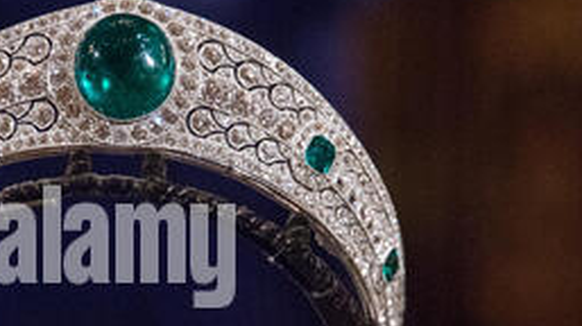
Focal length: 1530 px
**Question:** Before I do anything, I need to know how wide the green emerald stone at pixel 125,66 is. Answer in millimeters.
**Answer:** 28 mm

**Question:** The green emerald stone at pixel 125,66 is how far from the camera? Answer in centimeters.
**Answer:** 42.4 cm

